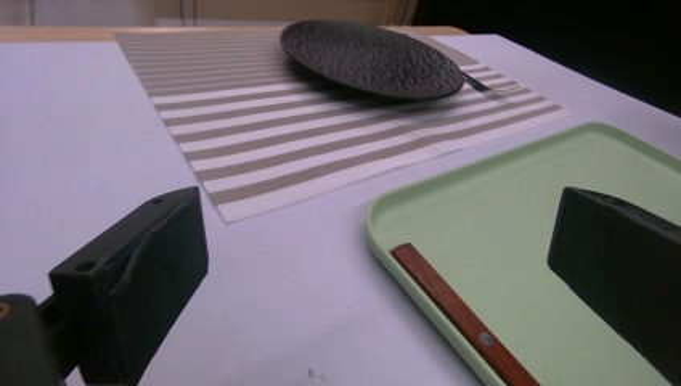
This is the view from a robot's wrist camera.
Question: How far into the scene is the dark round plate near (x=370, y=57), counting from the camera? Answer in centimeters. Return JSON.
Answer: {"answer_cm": 42.1}

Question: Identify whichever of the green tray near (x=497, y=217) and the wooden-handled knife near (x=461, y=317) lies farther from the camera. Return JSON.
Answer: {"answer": "green tray"}

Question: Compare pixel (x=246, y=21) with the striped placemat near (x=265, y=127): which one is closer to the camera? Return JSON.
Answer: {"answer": "striped placemat near (x=265, y=127)"}

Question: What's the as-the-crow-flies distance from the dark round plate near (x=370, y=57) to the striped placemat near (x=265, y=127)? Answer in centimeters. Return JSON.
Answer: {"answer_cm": 20.6}

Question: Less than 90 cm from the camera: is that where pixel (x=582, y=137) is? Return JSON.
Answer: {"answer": true}

